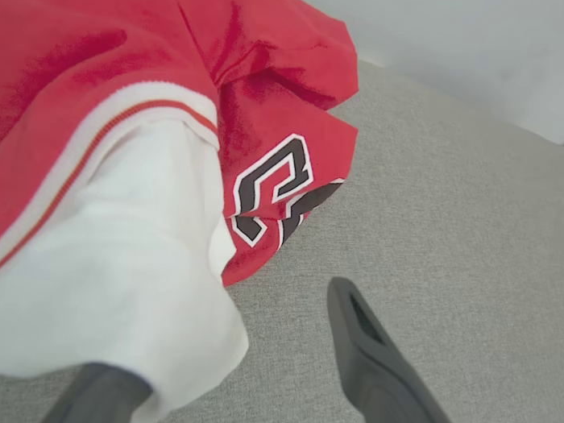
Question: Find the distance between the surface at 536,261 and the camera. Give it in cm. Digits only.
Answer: 33.9

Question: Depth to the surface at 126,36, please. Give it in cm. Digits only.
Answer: 11.9

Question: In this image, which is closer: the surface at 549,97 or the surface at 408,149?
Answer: surface at 408,149

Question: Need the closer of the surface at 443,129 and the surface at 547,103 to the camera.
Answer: surface at 443,129

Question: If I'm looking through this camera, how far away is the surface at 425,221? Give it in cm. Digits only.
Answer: 27.3

